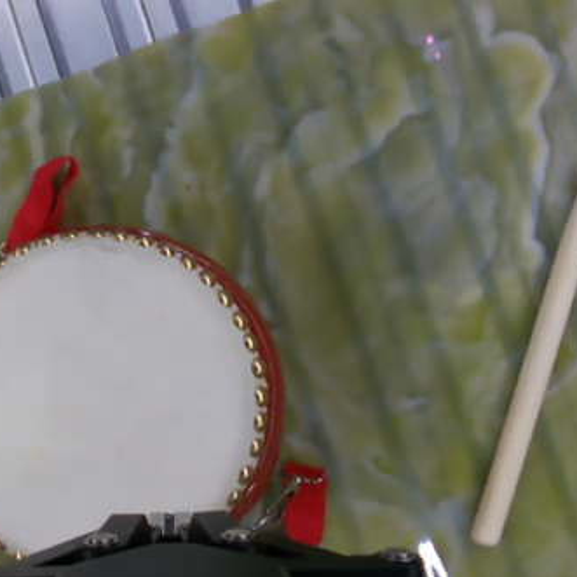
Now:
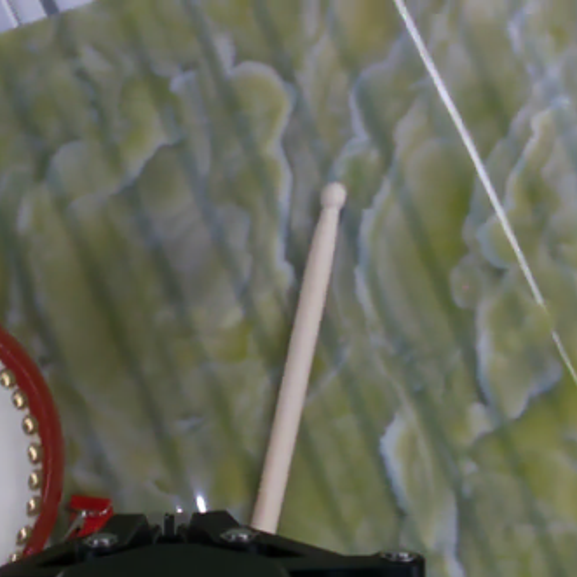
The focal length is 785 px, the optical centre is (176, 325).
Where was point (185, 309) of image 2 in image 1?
[419, 284]
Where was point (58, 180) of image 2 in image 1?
[299, 149]
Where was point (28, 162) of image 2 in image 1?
[272, 131]
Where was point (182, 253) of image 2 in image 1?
[420, 226]
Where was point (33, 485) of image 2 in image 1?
[258, 427]
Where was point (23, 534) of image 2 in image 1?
[245, 473]
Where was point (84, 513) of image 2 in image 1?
[299, 479]
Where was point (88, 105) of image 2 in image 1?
[334, 76]
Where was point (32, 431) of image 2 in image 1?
[260, 374]
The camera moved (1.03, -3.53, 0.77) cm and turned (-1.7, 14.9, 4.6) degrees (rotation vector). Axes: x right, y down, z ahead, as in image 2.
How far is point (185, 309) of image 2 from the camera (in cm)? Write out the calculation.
Match in image 1: (419, 284)
Lens distortion: small
Without the rotation = (419, 284) rotated by (1.7, -14.9, -4.6) degrees = (203, 252)
Parallax in y = 252 - 309 = -57 px
Pixels from centre = 252 - 325 = -73 px
Depth = (focal length · move down - pixels from centre · move ahead) / parallax = (785 · (-3.53) - (-73) · 0.77) / (-57) = (-2771.05 - (-56.21)) / (-57) = -2714.84 / (-57) = 47.6 cm
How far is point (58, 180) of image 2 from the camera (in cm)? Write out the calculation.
Match in image 1: (299, 149)
Lens distortion: small
Without the rotation = (299, 149) rotated by (1.7, -14.9, -4.6) degrees = (78, 124)
Parallax in y = 124 - 180 = -56 px
Pixels from centre = 124 - 325 = -201 px
Depth = (focal length · move down - pixels from centre · move ahead) / parallax = (785 · (-3.53) - (-201) · 0.77) / (-56) = (-2771.05 - (-154.77)) / (-56) = -2616.28 / (-56) = 46.7 cm
